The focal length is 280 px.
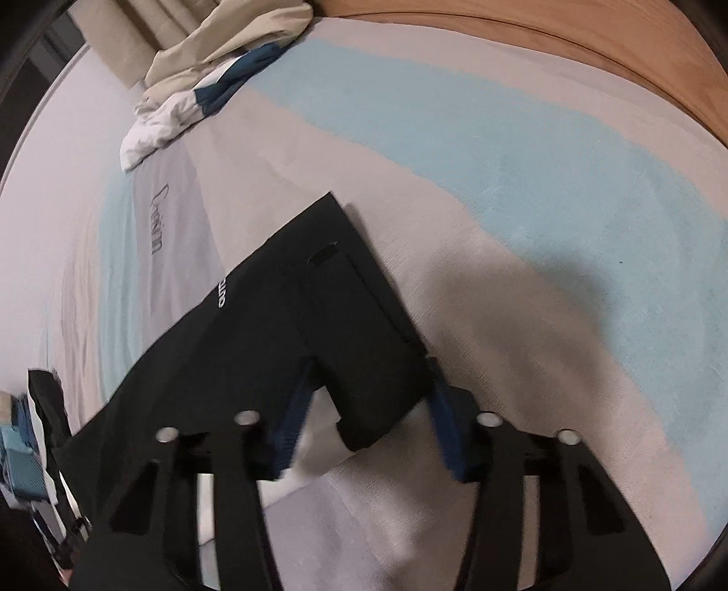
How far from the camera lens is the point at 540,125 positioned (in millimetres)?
145

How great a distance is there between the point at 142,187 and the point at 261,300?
17.79 inches

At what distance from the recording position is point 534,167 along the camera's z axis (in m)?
0.140

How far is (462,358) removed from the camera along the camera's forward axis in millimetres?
124

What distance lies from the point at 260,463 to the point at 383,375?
2.59 inches

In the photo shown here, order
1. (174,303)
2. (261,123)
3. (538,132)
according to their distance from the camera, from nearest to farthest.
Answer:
(538,132)
(174,303)
(261,123)

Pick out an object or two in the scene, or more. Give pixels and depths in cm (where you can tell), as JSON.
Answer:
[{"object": "bed sheet", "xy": [500, 191], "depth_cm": 14.5}, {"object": "wooden floor", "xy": [591, 41]}]

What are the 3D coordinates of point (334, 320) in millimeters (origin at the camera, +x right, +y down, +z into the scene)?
(-15, 9, 130)

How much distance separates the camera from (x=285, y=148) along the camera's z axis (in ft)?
0.756

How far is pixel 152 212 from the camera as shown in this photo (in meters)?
0.312

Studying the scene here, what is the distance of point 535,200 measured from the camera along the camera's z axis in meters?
0.135

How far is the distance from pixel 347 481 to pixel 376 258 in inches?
4.72

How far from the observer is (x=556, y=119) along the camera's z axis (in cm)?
14.1

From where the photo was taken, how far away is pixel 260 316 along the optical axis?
14.3 cm

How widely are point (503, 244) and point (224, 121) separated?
41.3cm

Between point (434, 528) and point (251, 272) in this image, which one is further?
point (251, 272)

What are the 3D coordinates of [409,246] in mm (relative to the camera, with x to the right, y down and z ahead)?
(23, -31, 153)
